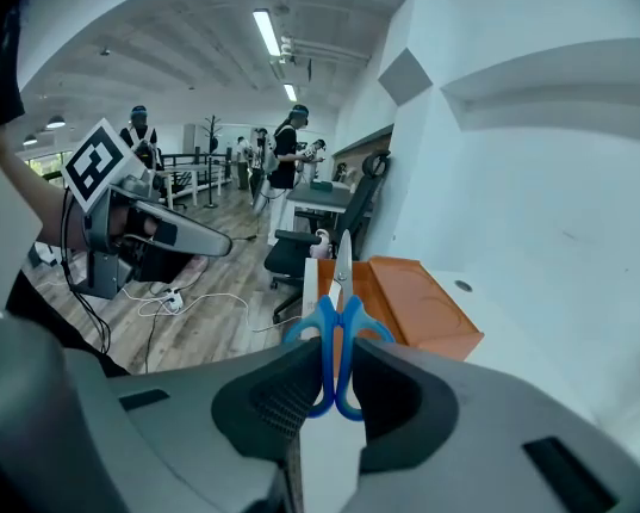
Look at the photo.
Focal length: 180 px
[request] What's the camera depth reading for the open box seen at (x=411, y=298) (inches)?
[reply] Approximately 12.2 inches.
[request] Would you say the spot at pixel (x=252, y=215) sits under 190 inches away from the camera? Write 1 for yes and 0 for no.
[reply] 1
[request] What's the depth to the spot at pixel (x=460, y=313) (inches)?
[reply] About 10.8 inches from the camera.
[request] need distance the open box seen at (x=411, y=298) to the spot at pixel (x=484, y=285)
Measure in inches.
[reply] 18.1 inches or so.
